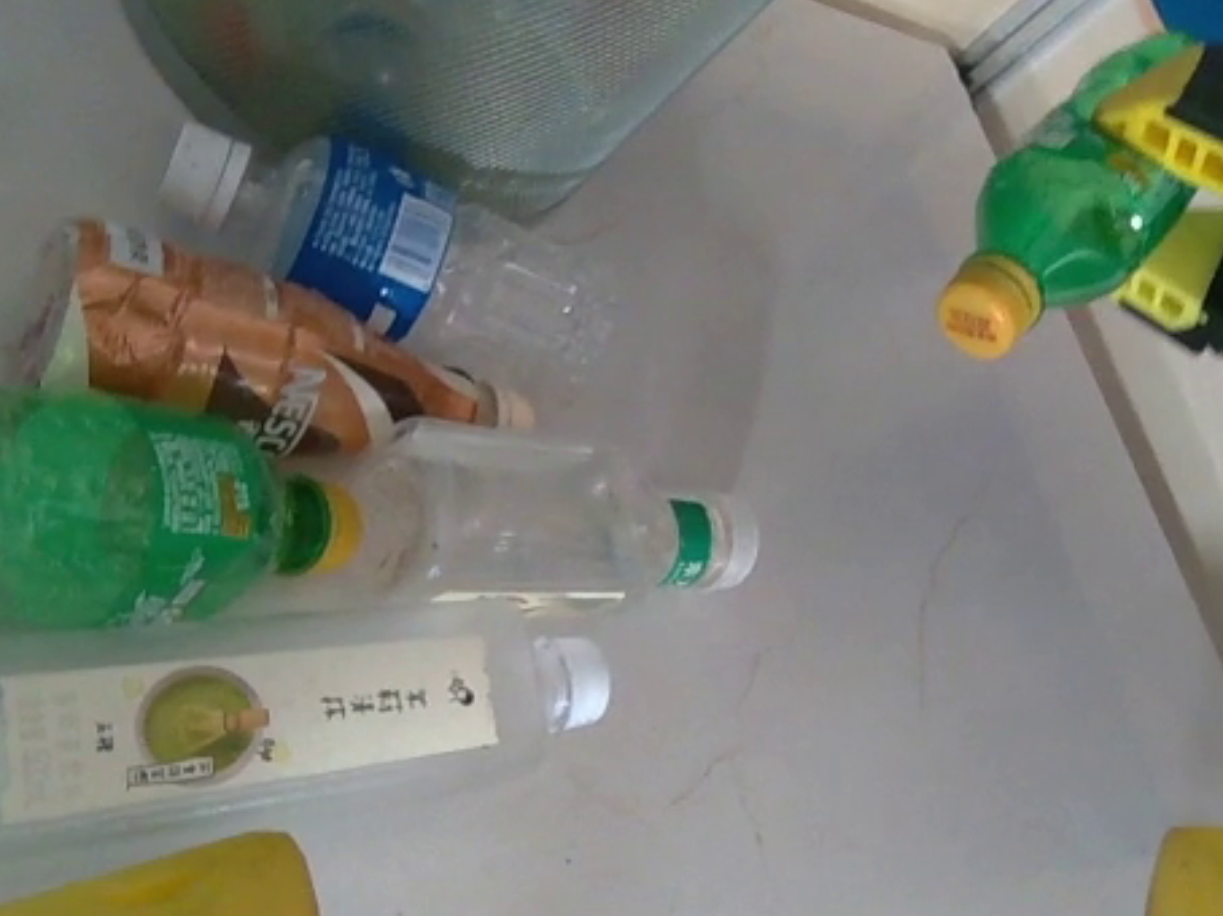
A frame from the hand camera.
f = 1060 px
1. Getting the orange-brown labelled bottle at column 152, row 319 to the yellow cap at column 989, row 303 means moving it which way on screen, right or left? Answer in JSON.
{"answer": "right"}
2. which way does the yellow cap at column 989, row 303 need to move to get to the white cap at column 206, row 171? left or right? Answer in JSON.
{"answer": "left"}
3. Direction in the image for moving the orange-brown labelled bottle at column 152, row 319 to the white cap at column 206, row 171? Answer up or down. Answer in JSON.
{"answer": "up"}
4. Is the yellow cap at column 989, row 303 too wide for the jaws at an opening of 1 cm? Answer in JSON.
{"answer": true}
